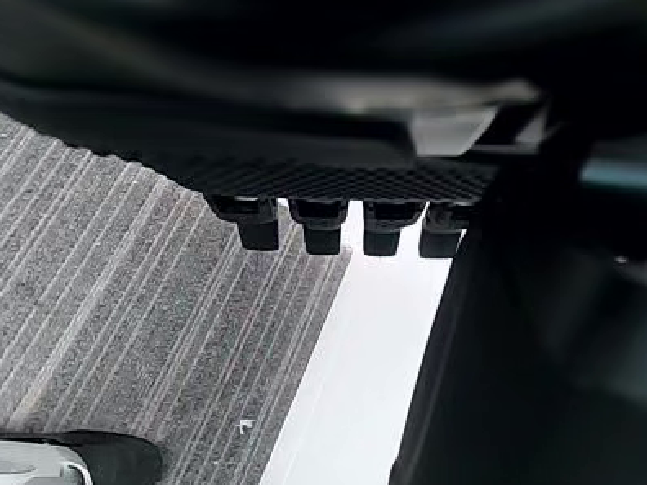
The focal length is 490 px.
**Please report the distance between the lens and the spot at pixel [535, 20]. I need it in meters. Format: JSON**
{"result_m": 0.044}

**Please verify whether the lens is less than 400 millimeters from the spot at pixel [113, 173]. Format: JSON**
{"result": false}

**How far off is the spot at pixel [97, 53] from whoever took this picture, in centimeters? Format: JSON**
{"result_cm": 5.2}

